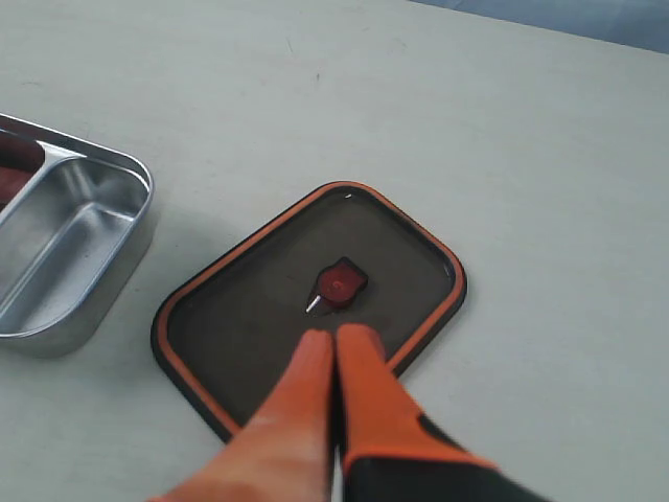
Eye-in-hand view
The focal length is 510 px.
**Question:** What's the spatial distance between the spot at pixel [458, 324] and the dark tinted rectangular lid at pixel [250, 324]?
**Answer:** 15.6 cm

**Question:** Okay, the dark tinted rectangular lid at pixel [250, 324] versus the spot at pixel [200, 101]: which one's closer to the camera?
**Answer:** the dark tinted rectangular lid at pixel [250, 324]

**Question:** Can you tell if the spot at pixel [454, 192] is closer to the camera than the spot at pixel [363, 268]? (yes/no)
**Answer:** no

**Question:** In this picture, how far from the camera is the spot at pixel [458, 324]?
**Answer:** 39.3 cm

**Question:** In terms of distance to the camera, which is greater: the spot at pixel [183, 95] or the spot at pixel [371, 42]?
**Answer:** the spot at pixel [371, 42]

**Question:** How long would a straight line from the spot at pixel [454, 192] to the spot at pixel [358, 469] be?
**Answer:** 42.3 cm

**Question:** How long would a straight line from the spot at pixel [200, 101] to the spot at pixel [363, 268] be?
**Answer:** 23.7 cm

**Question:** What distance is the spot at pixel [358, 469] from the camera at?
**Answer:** 6.7 cm

